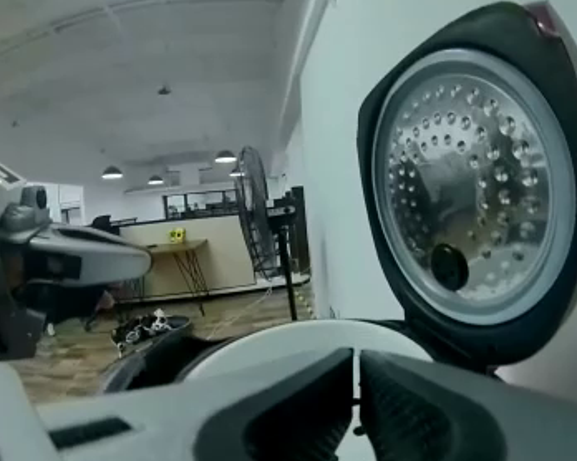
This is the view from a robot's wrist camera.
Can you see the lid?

yep

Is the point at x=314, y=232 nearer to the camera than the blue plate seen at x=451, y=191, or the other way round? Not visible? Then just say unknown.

unknown

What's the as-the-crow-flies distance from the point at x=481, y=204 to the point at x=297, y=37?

2.24 m

